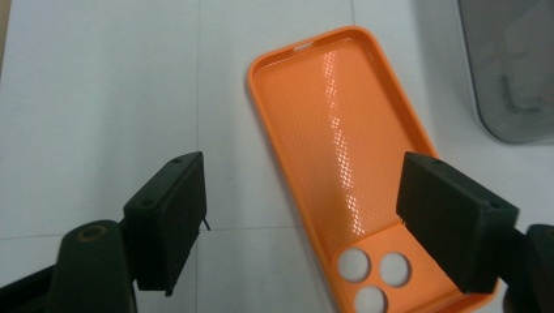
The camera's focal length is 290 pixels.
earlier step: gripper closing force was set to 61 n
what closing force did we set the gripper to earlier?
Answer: the gripper closing force was set to 61 n.
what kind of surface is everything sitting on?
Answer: a flat white surface with thin lines
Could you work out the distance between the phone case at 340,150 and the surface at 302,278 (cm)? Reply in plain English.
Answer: Estimated: 6.9cm.
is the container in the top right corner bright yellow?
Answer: no, it's grey
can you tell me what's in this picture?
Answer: an orange tray-like piece with three round holes at one end lies between two dark gripper fingers, with part of a grey container in the top right corner.
